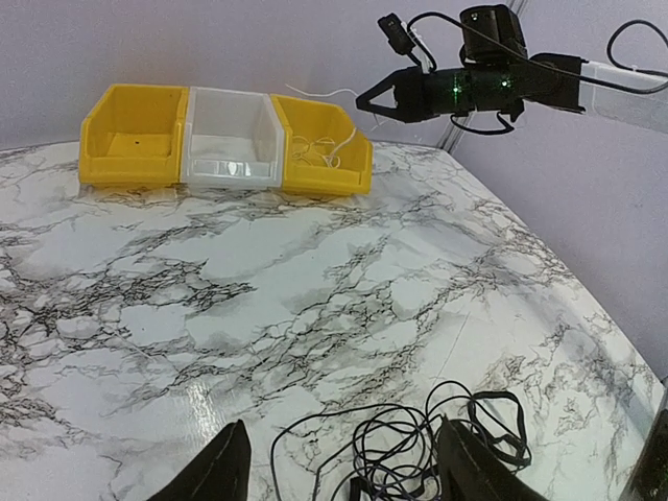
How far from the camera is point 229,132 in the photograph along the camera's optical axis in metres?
0.505

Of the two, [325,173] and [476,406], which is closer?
[476,406]

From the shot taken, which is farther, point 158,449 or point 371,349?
point 371,349

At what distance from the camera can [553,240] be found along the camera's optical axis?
0.633 metres

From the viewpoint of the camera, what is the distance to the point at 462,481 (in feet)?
0.232

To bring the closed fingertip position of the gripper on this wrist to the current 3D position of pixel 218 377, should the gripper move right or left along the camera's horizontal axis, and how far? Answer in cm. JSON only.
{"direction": "left", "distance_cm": 9.3}

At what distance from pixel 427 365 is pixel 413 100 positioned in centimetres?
29.0

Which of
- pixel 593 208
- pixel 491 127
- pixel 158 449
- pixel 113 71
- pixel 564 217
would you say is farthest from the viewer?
pixel 491 127

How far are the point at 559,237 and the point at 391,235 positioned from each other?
0.413 meters

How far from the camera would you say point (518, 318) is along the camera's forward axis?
40.7 centimetres

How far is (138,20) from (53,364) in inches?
17.26

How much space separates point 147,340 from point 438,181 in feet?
1.822

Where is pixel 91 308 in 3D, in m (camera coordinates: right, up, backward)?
(-0.210, -0.043, -0.244)

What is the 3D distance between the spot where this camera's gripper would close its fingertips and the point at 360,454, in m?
0.167

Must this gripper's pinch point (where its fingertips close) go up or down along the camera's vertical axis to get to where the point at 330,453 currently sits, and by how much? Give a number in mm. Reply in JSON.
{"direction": "down", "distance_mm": 89}

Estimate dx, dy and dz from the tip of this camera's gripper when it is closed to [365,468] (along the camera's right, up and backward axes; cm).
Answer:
(1.7, -9.6, -12.6)

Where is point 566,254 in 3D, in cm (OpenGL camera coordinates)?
(45.3, 0.6, -61.0)

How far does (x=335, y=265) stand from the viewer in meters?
0.377

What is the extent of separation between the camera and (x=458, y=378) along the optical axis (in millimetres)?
312

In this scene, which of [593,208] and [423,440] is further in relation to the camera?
[593,208]

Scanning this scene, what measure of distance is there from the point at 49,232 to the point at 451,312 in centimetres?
44.4

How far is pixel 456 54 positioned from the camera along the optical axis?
64.5 cm

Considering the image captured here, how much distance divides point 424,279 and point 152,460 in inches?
13.12

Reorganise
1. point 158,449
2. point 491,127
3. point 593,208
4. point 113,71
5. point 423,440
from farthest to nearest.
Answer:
point 491,127 → point 593,208 → point 113,71 → point 423,440 → point 158,449

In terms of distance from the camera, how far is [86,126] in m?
0.300

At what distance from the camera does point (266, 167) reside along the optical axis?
1.311 feet

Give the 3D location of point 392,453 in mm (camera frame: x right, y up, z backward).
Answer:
(40, -149, -239)
